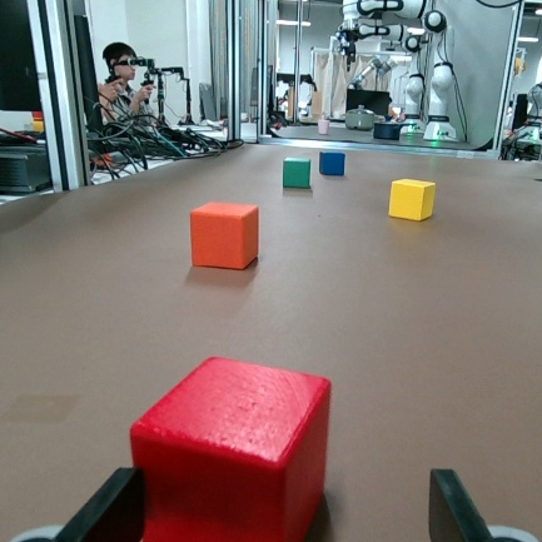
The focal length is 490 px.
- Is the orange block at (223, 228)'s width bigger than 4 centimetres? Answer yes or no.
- Yes.
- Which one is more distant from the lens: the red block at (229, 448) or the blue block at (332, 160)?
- The blue block.
